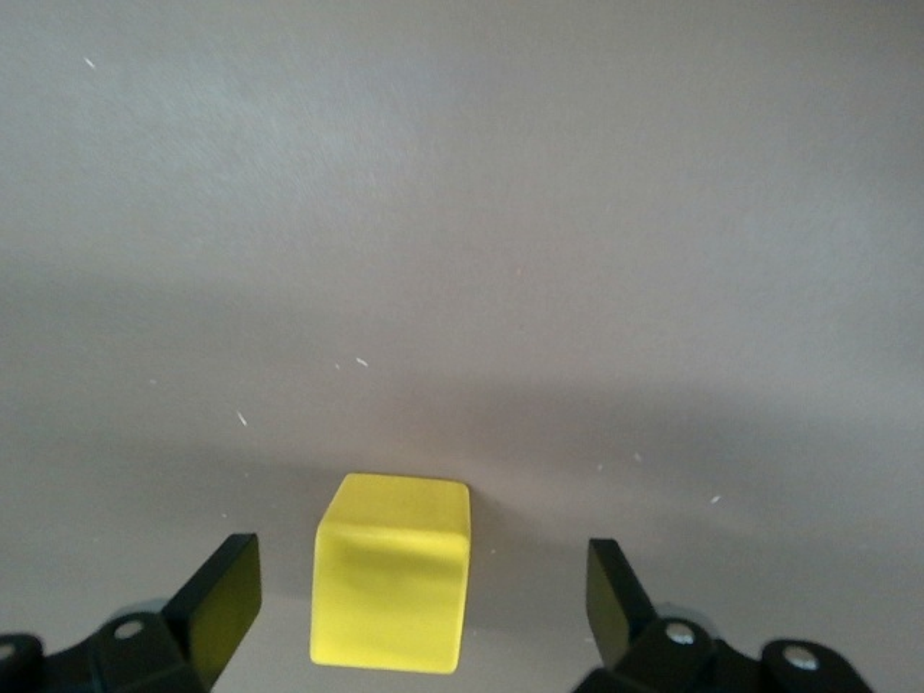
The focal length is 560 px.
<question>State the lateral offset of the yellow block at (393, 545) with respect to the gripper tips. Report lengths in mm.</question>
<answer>left by 13 mm</answer>
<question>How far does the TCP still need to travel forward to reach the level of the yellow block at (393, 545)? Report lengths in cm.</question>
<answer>1.7 cm</answer>
